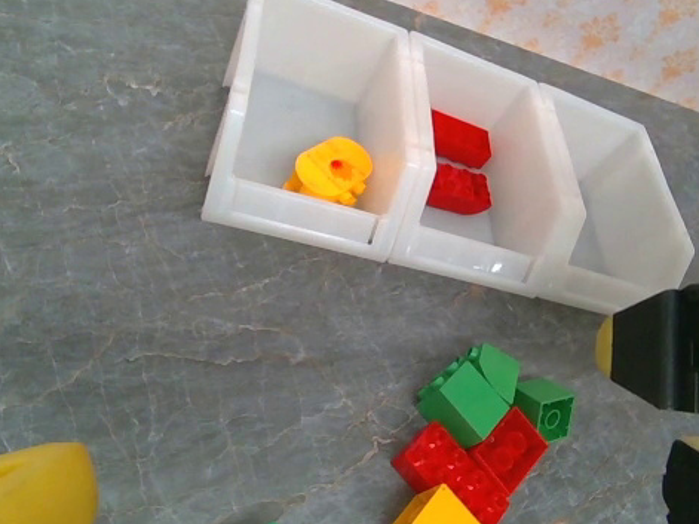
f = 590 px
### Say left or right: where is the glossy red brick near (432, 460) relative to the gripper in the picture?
right

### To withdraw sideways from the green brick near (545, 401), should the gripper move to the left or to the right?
left

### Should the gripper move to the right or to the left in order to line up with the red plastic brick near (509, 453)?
right

